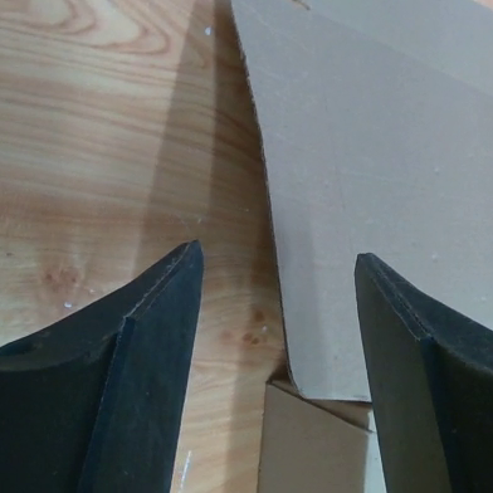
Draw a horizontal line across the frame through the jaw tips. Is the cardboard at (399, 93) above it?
yes
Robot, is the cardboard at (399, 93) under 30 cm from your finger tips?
yes
